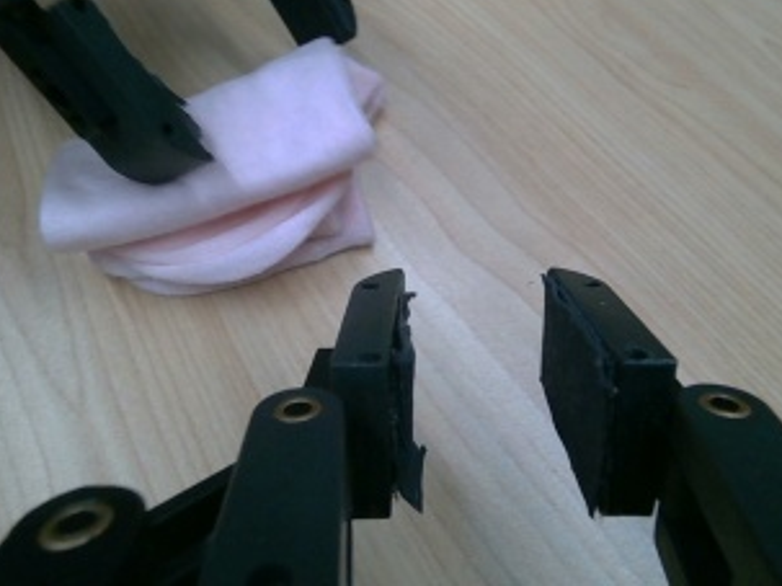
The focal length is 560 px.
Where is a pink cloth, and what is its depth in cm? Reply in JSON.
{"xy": [259, 212], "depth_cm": 15.4}
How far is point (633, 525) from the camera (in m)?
0.134
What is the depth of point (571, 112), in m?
0.209
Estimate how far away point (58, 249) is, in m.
0.137
